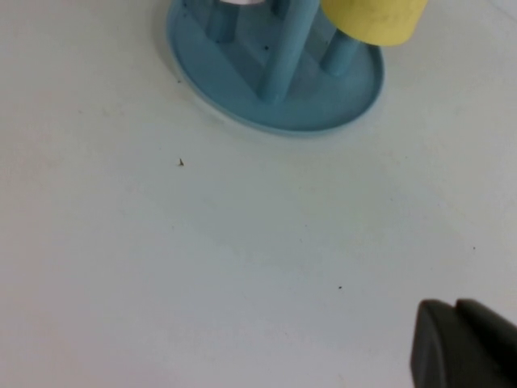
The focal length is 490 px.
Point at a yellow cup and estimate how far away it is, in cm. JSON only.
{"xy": [374, 22], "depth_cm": 36.4}
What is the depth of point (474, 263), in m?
0.380
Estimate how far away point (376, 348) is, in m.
0.326
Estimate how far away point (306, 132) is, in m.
0.391
